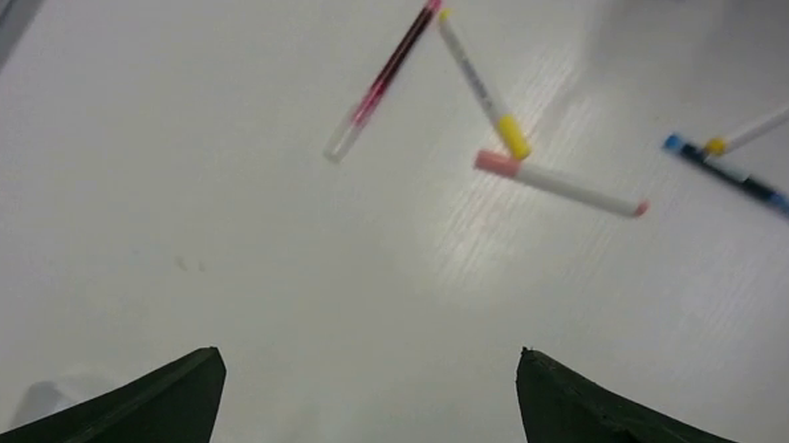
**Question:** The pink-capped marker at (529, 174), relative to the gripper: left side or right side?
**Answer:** Right

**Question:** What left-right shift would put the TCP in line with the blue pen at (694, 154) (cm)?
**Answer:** Right: 22.1 cm

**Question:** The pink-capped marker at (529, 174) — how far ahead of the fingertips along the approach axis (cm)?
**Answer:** 22.2 cm

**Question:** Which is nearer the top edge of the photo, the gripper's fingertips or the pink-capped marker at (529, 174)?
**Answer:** The pink-capped marker at (529, 174)

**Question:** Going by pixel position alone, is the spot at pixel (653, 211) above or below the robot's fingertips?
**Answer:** Above

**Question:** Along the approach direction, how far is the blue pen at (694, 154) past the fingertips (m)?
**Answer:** 0.223 m

